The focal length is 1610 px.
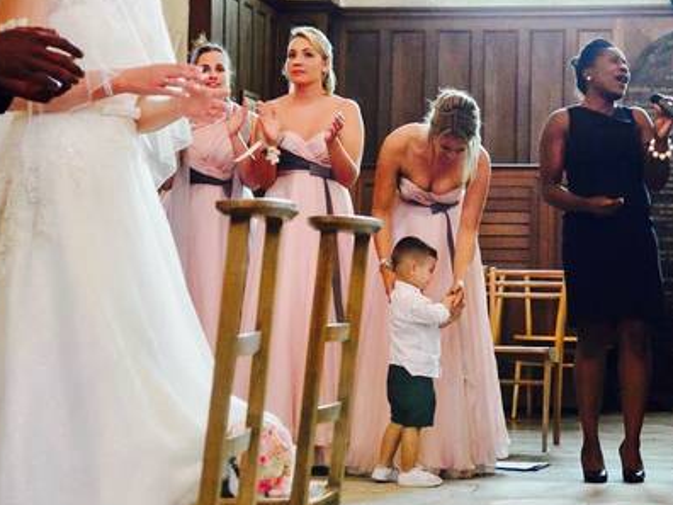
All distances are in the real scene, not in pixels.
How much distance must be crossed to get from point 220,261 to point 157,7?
2.94m

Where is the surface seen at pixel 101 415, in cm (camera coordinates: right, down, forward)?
(-50, 35, 354)

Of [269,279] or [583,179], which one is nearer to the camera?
[269,279]

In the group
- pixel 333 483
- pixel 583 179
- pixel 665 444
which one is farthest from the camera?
pixel 665 444

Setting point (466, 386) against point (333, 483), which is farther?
point (466, 386)

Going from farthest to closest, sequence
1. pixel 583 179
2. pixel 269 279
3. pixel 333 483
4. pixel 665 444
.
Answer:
pixel 665 444, pixel 583 179, pixel 333 483, pixel 269 279

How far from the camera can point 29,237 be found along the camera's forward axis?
3.63 meters

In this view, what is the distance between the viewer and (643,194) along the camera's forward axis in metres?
6.63

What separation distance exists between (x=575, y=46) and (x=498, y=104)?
76 centimetres

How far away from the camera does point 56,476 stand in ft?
11.5

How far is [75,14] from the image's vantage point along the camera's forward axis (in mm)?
3828

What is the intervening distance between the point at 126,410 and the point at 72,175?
556 millimetres

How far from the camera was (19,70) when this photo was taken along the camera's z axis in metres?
2.97

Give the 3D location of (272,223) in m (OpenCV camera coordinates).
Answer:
(-0.12, -0.06, 3.11)

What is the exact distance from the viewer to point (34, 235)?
3.63 m

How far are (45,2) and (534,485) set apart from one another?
3.63 meters

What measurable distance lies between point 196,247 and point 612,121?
73.1 inches

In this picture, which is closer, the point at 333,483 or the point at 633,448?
the point at 333,483

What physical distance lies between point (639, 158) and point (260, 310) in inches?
151

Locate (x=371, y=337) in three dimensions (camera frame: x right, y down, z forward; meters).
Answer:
(0.15, 0.37, 7.04)

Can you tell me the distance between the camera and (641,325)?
6.57 m

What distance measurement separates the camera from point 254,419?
10.1ft

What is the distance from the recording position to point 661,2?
40.6ft
